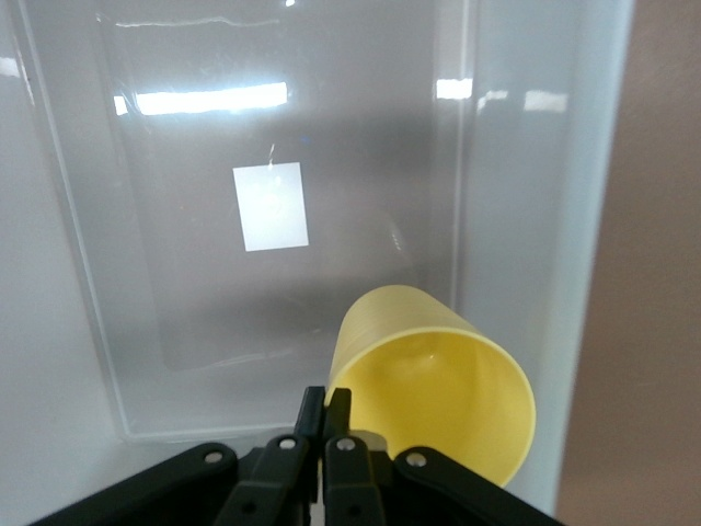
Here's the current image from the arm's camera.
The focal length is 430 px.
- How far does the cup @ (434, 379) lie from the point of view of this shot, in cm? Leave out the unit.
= 22.4
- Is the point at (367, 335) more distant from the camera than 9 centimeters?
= Yes.
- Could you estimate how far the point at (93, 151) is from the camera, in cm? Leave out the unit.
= 21.9
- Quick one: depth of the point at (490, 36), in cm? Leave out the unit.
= 21.5
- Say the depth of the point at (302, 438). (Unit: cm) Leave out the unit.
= 12.1
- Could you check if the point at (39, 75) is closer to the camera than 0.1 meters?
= No.
